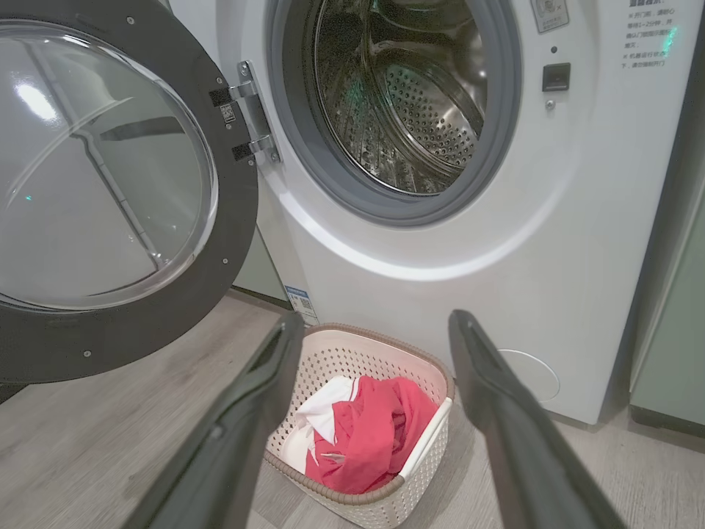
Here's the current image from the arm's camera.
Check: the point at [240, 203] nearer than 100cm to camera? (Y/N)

Y

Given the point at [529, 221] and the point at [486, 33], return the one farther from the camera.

The more distant is the point at [529, 221].

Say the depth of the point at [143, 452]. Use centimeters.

Approximately 69.4cm.

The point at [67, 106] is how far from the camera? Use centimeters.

The depth is 41.5cm.

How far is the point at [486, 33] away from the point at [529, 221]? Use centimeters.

It's about 19.7cm.

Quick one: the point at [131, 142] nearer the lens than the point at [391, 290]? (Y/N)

Y

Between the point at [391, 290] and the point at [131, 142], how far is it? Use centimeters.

That's roughly 40.9cm.

